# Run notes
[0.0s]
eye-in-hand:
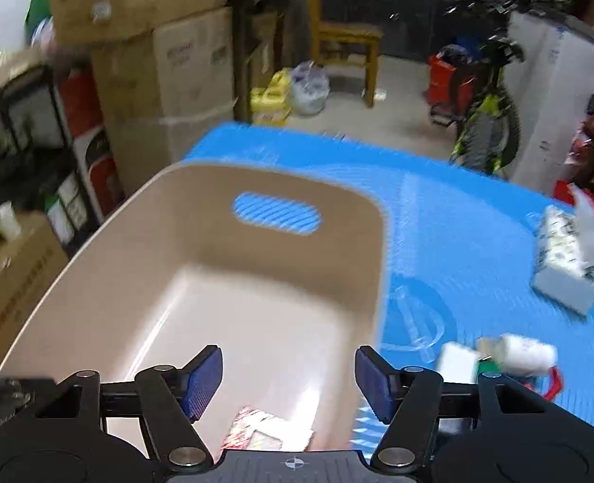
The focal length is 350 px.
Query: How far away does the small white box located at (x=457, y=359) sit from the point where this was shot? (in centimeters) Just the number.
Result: 27.2
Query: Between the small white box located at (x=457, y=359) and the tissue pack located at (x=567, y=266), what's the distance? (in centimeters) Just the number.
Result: 19.3
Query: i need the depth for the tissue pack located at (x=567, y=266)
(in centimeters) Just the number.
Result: 32.1
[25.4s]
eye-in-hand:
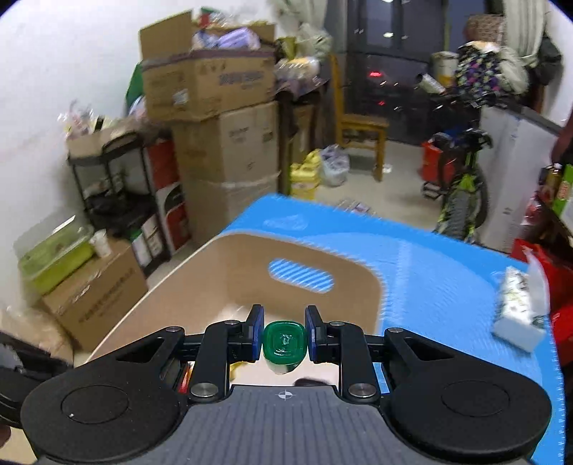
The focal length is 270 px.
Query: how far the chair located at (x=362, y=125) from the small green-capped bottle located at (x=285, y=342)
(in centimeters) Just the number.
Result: 185.6
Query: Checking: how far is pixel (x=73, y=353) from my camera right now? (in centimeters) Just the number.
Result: 69.1
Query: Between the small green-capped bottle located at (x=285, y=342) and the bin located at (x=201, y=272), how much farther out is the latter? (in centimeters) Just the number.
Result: 18.2
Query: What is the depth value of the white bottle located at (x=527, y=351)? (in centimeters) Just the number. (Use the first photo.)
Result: 26.0
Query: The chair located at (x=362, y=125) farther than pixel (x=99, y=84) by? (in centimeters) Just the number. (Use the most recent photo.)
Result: 83.1
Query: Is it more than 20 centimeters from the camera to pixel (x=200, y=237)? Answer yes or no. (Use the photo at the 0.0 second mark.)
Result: yes
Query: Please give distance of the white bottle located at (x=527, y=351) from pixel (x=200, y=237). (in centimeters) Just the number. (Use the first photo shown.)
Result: 33.1
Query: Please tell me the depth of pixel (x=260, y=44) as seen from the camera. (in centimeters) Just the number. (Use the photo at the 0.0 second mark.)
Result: 129.5
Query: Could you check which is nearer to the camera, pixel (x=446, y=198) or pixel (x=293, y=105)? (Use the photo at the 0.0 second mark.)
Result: pixel (x=446, y=198)
